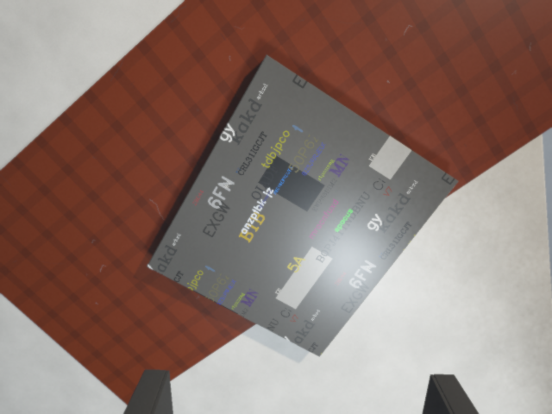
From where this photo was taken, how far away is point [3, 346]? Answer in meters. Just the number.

0.42

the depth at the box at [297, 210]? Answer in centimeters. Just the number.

35

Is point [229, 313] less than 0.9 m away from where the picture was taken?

Yes.

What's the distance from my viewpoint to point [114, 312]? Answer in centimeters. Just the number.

40

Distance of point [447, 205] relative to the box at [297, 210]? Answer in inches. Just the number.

6

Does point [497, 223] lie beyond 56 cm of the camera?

No.

